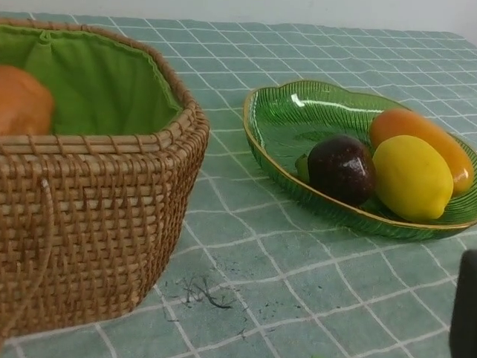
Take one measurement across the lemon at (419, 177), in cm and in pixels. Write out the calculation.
Real size: about 6.1 cm
Endpoints: (377, 182), (451, 174)
Size in pixels = sqrt((451 - 377)^2 + (182 - 174)^2) = 74 px
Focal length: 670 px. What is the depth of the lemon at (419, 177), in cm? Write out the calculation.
Distance from the camera = focal length * real size / size in pixels = 670 * 6.1 / 74 = 55.2 cm
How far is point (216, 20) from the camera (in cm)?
91.6
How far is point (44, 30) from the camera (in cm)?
45.0
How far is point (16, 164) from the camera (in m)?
0.324
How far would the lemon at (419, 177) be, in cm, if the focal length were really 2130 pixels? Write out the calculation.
Distance from the camera = focal length * real size / size in pixels = 2130 * 6.1 / 74 = 175.6 cm
